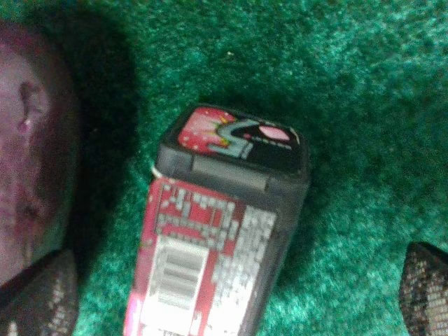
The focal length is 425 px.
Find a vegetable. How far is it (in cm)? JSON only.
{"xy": [28, 161], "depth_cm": 11.7}
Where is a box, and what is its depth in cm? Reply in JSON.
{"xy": [224, 232], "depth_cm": 11.3}
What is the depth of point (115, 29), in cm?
13.8
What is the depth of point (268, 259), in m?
0.12
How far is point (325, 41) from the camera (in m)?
0.14
